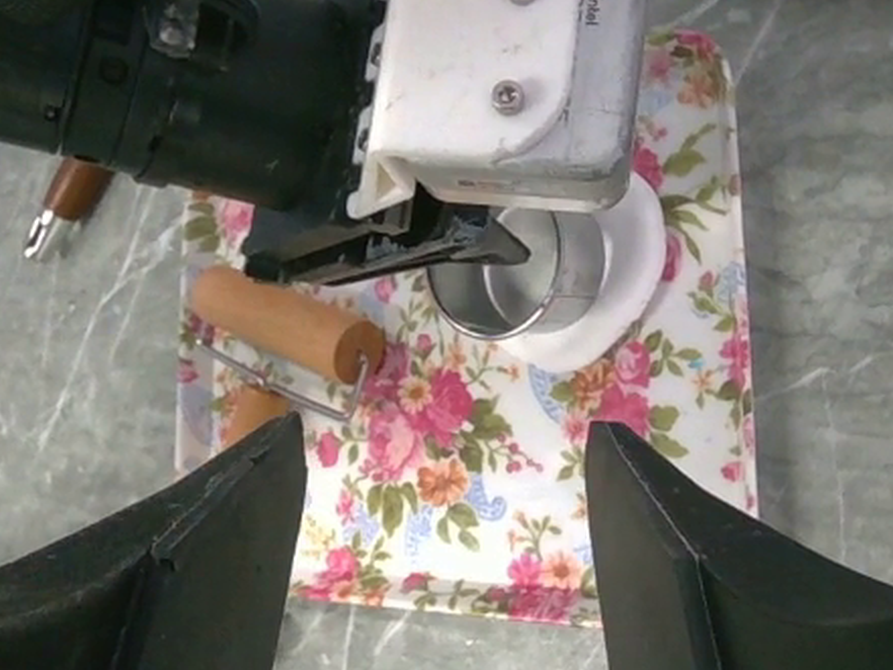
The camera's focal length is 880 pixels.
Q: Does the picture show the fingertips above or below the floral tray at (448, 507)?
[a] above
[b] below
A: a
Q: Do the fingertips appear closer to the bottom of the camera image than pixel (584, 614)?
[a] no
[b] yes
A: a
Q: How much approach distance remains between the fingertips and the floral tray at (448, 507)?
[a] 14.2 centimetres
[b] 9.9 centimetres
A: b
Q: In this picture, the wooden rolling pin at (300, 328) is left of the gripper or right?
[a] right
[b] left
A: b
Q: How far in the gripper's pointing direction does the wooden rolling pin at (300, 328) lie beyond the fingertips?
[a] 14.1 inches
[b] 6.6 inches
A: b
